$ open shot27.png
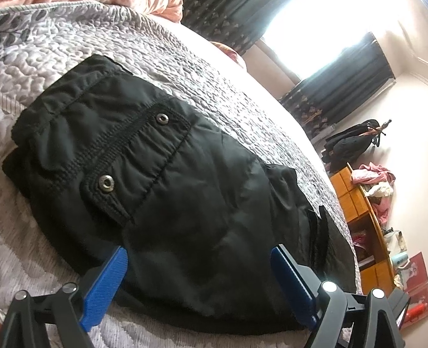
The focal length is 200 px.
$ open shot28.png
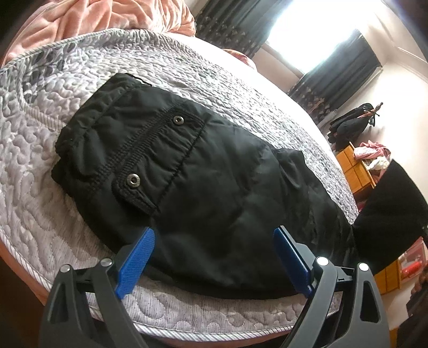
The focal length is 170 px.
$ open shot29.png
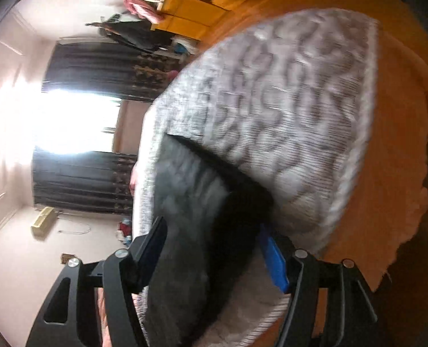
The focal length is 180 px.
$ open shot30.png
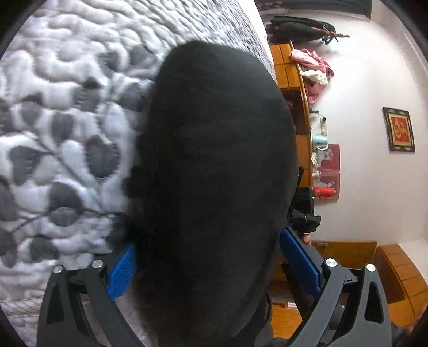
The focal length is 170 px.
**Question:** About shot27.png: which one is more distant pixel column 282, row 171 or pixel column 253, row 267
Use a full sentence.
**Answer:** Comparing pixel column 282, row 171 with pixel column 253, row 267, the object at greater depth is pixel column 282, row 171.

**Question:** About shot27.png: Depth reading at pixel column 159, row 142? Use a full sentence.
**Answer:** In camera coordinates, pixel column 159, row 142 has a depth of 15.2 cm.

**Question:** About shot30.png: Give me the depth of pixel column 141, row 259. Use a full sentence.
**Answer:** The camera sees pixel column 141, row 259 at a depth of 9.6 cm.

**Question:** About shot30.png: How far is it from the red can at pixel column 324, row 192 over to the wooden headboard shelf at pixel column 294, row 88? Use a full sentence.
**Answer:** The actual distance between the red can at pixel column 324, row 192 and the wooden headboard shelf at pixel column 294, row 88 is close to 147.6 cm.

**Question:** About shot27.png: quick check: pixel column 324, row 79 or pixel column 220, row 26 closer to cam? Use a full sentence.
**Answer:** From the camera's viewpoint, the closer of pixel column 324, row 79 and pixel column 220, row 26 is pixel column 220, row 26.

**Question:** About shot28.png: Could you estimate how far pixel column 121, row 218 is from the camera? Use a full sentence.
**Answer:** Seen from the camera, pixel column 121, row 218 lies at a depth of 10.5 cm.

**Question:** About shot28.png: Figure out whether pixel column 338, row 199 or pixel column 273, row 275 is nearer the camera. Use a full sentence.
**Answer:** Of pixel column 273, row 275 and pixel column 338, row 199, nearest the camera position is pixel column 273, row 275.

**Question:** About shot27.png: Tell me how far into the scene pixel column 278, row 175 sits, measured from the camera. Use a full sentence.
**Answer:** The camera is separated from pixel column 278, row 175 by 27.1 cm.

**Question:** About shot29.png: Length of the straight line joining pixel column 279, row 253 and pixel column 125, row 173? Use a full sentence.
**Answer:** The direct distance between pixel column 279, row 253 and pixel column 125, row 173 works out to 342.4 cm.

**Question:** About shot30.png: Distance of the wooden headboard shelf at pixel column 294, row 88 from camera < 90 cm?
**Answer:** no

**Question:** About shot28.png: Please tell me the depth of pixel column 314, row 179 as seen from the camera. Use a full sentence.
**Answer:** In camera coordinates, pixel column 314, row 179 has a depth of 29.0 cm.

